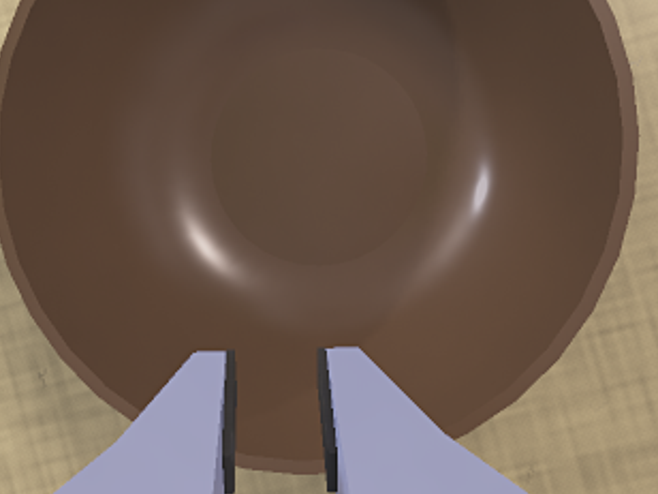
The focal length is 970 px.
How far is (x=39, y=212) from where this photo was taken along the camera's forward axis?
221mm

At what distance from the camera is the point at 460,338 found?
0.226 m

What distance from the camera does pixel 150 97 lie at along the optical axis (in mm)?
243

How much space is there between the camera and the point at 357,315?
0.243m

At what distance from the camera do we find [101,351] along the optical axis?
0.713 ft

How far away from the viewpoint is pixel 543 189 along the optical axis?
22.4 cm

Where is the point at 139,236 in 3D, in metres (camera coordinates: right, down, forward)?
(-0.047, -0.003, 0.242)

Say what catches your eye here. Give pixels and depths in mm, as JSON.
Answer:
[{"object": "bowl", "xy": [312, 129], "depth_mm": 247}]

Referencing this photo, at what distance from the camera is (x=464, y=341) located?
0.736 ft

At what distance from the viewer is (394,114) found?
0.803ft

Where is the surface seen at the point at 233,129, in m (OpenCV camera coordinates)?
(-0.024, -0.030, 0.249)
